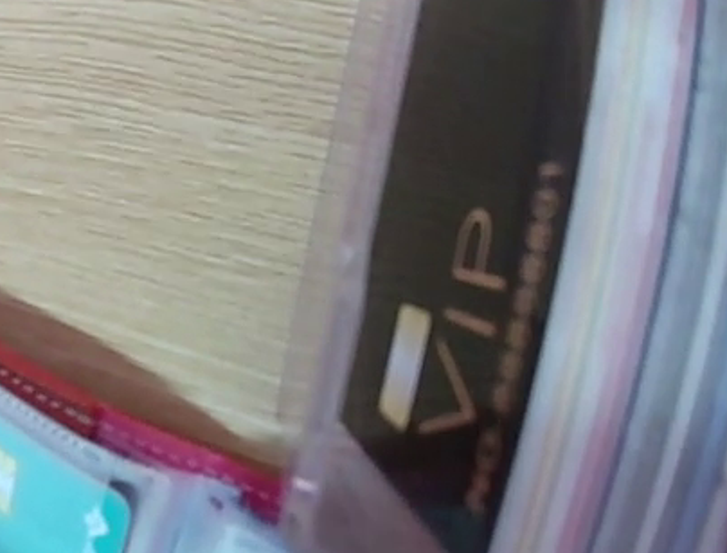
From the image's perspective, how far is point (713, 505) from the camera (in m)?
0.045

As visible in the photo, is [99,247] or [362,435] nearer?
[362,435]

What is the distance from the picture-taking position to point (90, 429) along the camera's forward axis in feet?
0.354

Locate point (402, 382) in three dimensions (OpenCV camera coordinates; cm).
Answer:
(0.3, 0.9, 6.3)

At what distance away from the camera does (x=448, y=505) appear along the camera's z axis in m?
0.053

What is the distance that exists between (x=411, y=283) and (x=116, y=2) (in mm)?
86

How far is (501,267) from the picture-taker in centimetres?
5.2

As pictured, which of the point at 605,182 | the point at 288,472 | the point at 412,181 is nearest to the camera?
the point at 605,182

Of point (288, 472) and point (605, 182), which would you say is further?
point (288, 472)

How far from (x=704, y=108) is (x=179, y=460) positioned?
90mm

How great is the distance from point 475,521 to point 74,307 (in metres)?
0.090

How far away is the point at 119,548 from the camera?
0.341ft

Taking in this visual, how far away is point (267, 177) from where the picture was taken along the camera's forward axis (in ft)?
0.363

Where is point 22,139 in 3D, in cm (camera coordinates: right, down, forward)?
(-6.0, -2.6, 12.3)

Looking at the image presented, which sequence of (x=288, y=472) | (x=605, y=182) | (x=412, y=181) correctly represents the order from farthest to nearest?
1. (x=288, y=472)
2. (x=412, y=181)
3. (x=605, y=182)

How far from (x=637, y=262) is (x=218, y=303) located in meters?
0.078

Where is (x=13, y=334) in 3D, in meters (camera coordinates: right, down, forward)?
(-0.061, 0.009, 0.123)

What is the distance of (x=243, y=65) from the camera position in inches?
4.41

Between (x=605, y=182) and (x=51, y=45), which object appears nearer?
(x=605, y=182)

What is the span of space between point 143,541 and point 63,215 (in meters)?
0.055

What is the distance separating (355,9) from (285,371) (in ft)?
0.179

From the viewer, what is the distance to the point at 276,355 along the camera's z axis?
110 mm

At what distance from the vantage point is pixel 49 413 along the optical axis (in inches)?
4.28
